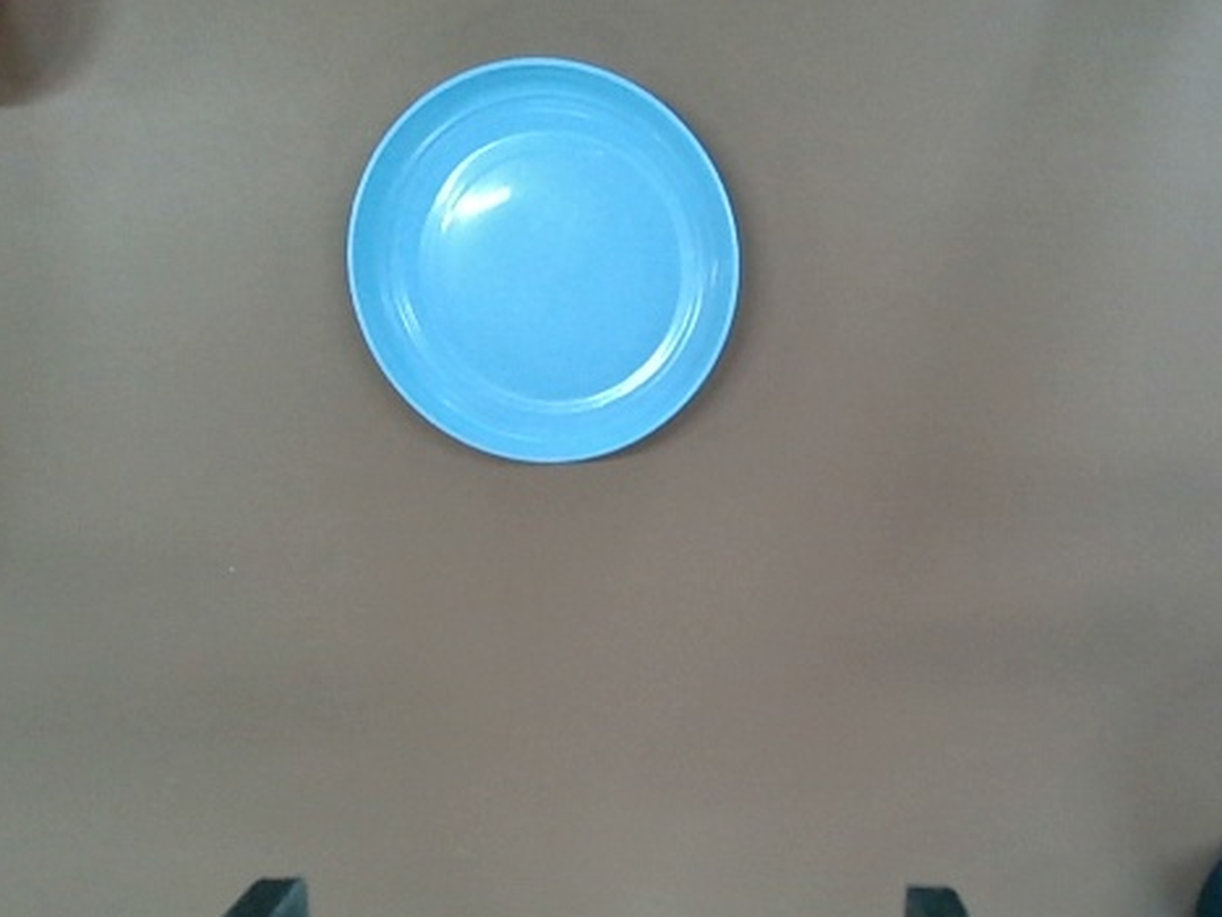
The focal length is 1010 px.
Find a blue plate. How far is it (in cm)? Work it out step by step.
Pixel: (547, 244)
Endpoints: (543, 61), (543, 461)
Size in the image = 461 - 61 = 400 px
Physical size ~ 19.9 cm
Depth = focal length * physical size / size in the image = 1010 * 19.9 / 400 = 50.2 cm
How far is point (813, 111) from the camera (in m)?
0.510
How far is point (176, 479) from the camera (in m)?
0.566
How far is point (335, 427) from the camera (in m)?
0.557
